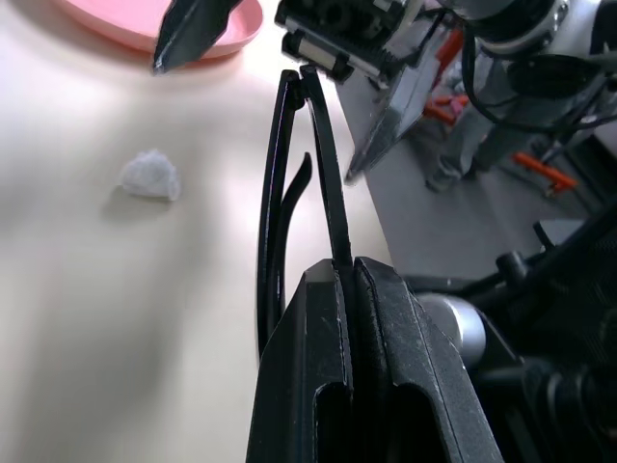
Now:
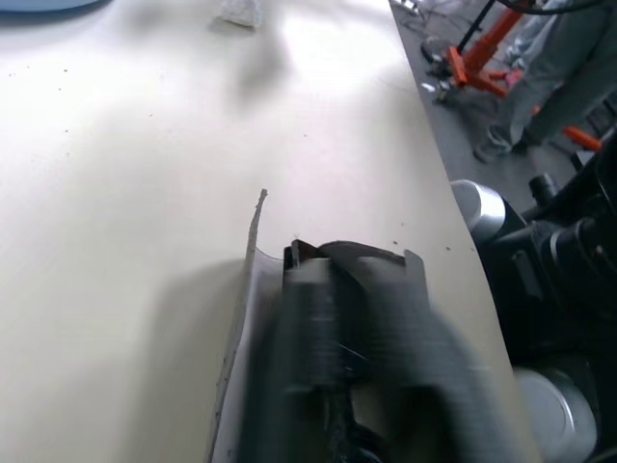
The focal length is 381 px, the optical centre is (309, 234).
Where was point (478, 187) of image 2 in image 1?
[452, 303]
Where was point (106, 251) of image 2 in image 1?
out of view
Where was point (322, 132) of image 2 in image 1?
hidden
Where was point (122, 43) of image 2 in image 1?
out of view
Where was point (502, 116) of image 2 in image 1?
[451, 146]
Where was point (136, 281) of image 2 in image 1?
out of view
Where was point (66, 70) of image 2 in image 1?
out of view
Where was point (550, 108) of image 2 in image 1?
[496, 138]
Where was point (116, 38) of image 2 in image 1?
out of view
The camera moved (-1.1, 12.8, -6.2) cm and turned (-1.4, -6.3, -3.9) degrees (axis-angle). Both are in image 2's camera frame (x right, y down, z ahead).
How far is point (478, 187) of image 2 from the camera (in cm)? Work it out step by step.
Match in image 1: (452, 303)
Lens distortion: small
Corrected for the turn = (452, 303) rotated by (1.4, 6.3, 3.9) degrees = (496, 308)
Parallax in y = 308 − 187 = 121 px
Pixels from centre = 308 − 234 = 74 px
Depth = (focal length × move down − pixels from centre × move ahead) / parallax = (381 × 12.8 − 74 × (-6.2)) / 121 = (4876.8 − (-458.8)) / 121 = 5335.6 / 121 = 44.1 cm
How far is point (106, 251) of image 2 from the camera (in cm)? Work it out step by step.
Match in image 1: out of view, so can't triangulate
Depth by eye ≈ 15.9 cm
